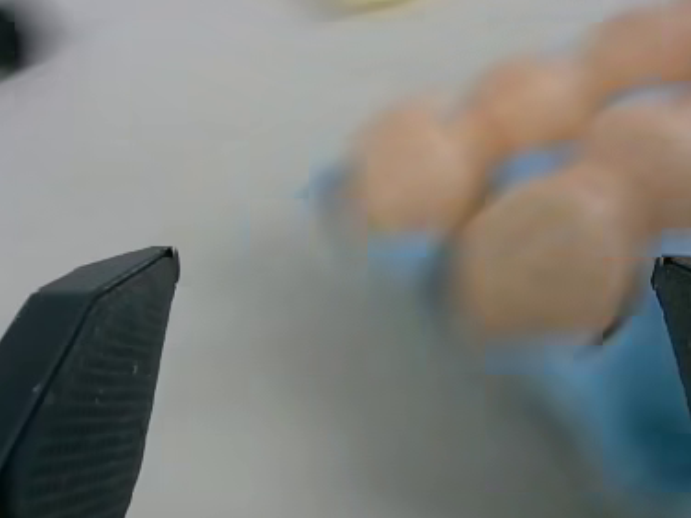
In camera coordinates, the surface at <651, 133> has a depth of 6.8 inches.
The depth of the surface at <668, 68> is 8.3 inches.
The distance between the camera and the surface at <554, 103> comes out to 8.0 inches.
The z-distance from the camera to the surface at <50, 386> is 2.6 inches.
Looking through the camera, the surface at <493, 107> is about 8.0 inches away.
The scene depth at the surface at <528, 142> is 7.8 inches.
